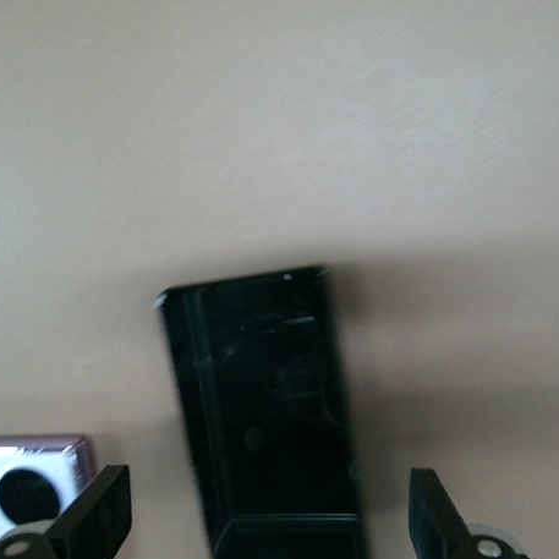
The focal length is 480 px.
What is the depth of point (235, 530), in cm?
20.6
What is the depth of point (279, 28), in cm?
17.8
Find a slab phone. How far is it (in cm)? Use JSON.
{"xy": [267, 428], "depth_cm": 19.7}
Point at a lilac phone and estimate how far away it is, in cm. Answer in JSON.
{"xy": [10, 496], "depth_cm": 21.3}
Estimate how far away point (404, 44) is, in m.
0.174
